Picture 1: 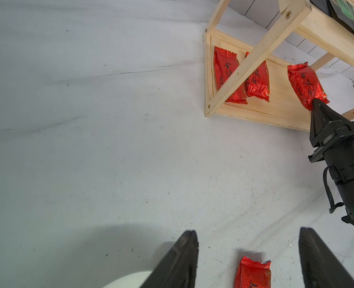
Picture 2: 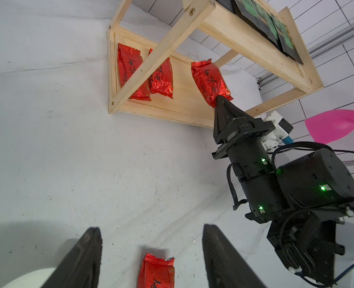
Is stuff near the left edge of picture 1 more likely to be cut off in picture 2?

Yes

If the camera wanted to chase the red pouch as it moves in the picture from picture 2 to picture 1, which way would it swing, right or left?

Right

